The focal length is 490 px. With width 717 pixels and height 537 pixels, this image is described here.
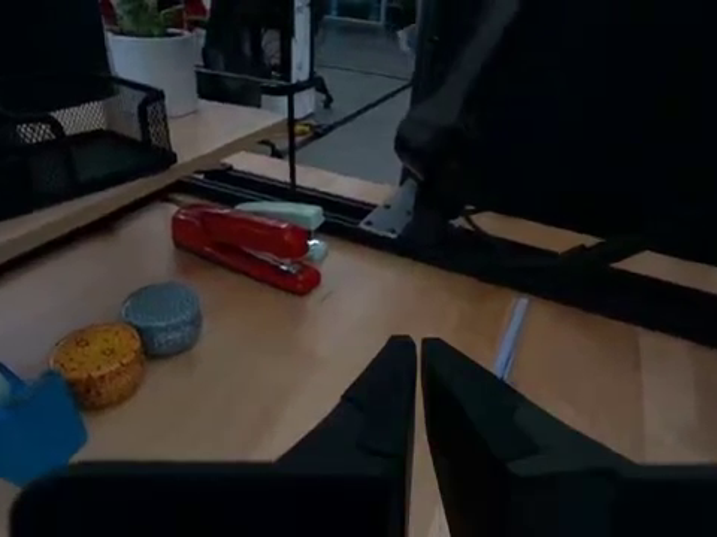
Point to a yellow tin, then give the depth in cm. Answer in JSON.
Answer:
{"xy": [100, 363], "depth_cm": 35.1}

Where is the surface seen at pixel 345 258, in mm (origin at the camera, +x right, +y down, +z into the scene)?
(-15, -11, 574)

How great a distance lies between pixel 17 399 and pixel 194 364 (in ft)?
0.452

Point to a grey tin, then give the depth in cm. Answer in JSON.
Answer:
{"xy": [162, 316], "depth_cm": 39.8}

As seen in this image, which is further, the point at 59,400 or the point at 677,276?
the point at 677,276

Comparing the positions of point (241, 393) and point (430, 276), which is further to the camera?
point (430, 276)

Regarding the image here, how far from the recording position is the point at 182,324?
403 mm

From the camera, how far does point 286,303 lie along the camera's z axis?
49.3 centimetres

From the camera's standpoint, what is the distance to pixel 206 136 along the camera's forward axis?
45.8 cm

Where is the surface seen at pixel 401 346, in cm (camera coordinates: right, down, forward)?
(0.9, 1.6, 9.8)

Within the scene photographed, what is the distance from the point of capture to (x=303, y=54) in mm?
3383

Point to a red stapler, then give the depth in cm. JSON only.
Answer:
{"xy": [250, 246], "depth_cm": 51.4}

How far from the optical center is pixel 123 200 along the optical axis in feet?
1.192

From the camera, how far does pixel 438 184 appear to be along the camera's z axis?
530mm

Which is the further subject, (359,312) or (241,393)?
(359,312)

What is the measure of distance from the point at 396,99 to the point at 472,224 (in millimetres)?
3601

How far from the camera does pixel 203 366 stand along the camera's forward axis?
1.350ft

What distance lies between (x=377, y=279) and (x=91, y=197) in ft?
0.960

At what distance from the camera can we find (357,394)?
7.5 cm

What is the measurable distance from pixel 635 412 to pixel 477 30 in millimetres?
385
